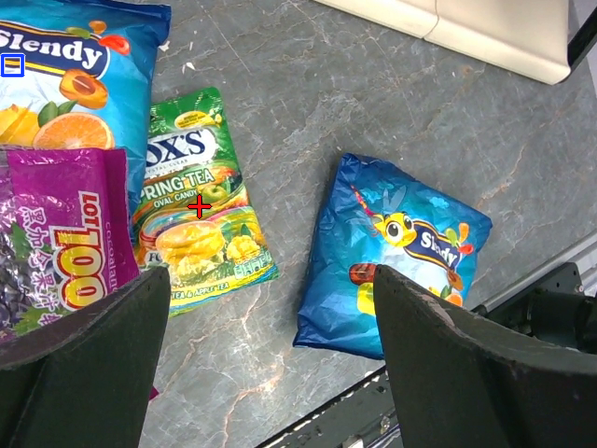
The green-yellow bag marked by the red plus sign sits eighteen centimetres from the gripper's fingertips.
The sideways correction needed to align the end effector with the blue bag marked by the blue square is sixteen centimetres left.
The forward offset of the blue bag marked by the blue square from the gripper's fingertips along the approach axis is fifteen centimetres.
